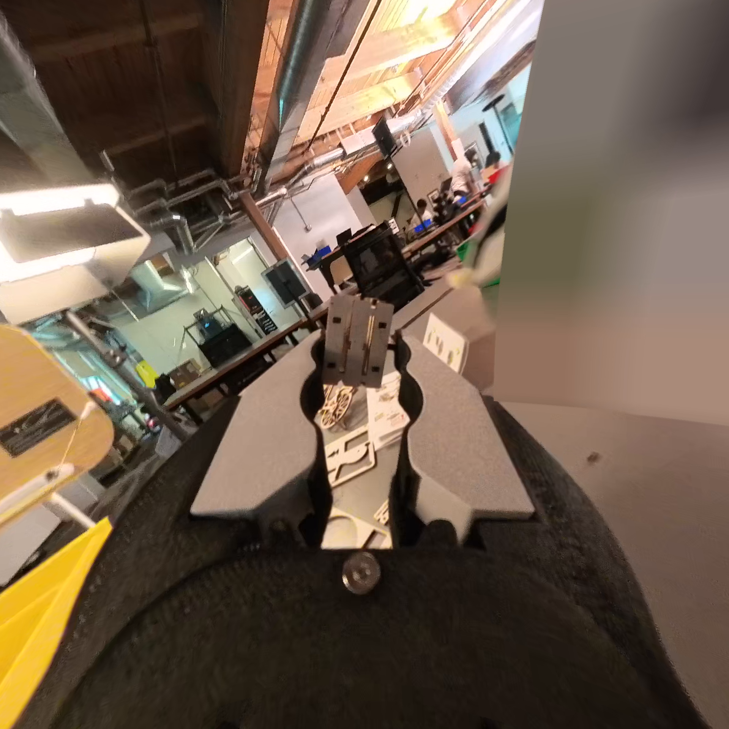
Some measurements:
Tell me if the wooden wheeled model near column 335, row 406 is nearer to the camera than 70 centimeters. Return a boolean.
true
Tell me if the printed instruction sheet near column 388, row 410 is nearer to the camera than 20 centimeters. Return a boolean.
false
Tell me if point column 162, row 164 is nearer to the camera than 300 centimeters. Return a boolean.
false
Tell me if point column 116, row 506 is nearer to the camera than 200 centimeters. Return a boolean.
false
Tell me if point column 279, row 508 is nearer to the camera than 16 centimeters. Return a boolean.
true
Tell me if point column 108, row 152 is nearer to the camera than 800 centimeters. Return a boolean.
true
